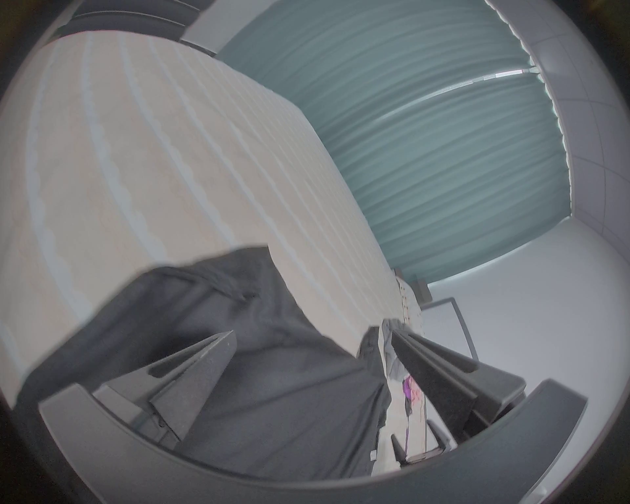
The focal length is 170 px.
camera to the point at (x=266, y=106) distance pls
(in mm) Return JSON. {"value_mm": 446}
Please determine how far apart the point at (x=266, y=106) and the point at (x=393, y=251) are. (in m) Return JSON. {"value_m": 1.560}
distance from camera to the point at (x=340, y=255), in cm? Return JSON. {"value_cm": 44.5}
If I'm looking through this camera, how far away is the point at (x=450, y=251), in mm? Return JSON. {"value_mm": 1414}
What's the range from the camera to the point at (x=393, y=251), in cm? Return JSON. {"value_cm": 159.0}
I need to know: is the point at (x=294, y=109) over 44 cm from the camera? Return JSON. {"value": true}
